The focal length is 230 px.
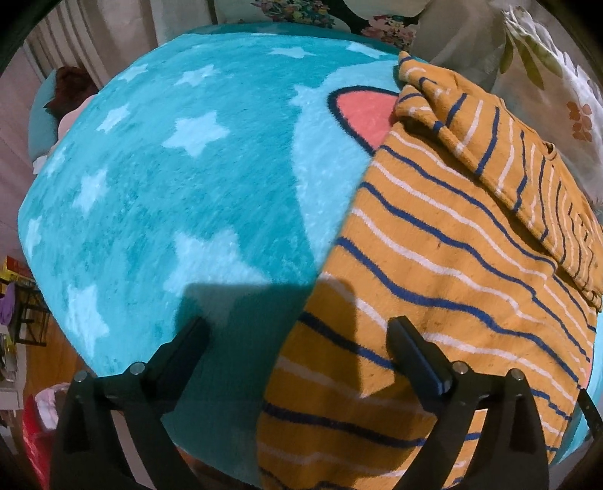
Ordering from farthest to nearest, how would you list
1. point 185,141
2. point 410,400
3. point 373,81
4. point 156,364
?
point 373,81 → point 185,141 → point 410,400 → point 156,364

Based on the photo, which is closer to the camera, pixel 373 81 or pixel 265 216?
pixel 265 216

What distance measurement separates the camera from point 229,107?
0.548 ft

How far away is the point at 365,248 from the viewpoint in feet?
0.40

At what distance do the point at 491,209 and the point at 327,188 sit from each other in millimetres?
132

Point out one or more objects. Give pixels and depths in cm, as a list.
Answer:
- turquoise star-patterned blanket (181, 196): 14.2 cm
- orange striped sweater (444, 271): 11.5 cm

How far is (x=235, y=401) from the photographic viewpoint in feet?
0.34

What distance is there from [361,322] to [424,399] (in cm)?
5.1

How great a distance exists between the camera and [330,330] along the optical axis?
10.6 centimetres

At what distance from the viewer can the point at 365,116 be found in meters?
0.17

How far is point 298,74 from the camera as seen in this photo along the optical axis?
0.18 metres

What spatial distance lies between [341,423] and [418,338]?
0.06 metres

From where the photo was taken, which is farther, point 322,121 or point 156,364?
point 322,121

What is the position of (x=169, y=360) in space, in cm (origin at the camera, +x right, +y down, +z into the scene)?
(-5.1, 4.3, 7.2)

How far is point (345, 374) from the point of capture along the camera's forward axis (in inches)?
3.91

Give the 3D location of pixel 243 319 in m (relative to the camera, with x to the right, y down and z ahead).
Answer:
(-0.031, 0.037, 0.119)

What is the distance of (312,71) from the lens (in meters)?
0.18

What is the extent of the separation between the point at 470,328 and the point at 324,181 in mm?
132
